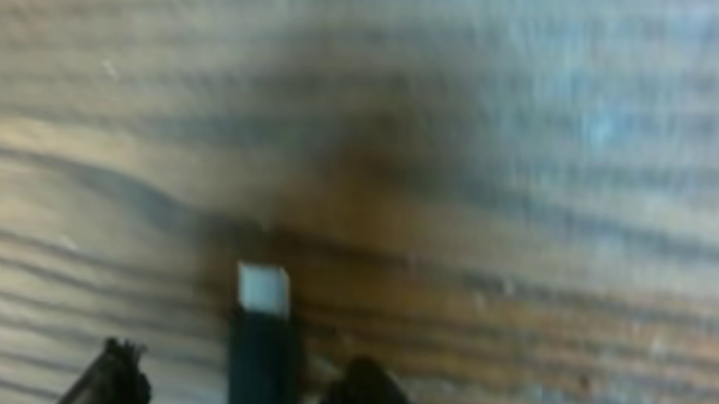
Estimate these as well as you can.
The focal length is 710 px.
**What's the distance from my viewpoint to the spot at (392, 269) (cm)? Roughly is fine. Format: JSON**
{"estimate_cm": 12}

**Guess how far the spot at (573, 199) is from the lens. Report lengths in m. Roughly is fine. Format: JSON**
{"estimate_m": 0.11}

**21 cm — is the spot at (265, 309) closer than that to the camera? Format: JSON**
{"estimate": true}

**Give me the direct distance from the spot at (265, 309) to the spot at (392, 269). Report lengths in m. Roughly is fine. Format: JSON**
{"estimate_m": 0.02}

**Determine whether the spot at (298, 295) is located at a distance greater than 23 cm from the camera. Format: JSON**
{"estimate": false}

